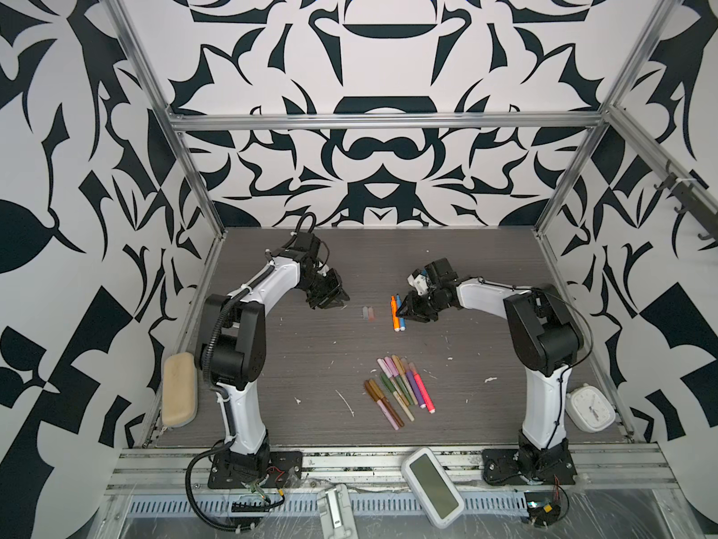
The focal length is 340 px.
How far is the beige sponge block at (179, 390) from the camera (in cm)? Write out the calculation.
True size ≈ 18.3 cm
Endpoints: (179, 352), (179, 428)
Size in pixels = 428 - 352 = 76 px
Distance from the camera = focal length · true size / size in pixels = 340 · 18.3 / 76 = 81.9 cm
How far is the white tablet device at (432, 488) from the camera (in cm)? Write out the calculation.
True size ≈ 8.0 cm
Endpoints: (416, 499), (448, 476)
Size in pixels = √((448 - 416)² + (499 - 476)²) = 39 px
Distance from the camera = focal length · true size / size in pixels = 340 · 8.0 / 39 = 69.7 cm
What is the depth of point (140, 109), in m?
0.881
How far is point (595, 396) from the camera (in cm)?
82.1
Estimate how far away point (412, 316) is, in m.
0.916
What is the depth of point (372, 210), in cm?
122.2
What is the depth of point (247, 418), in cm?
60.3
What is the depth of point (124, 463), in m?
0.773
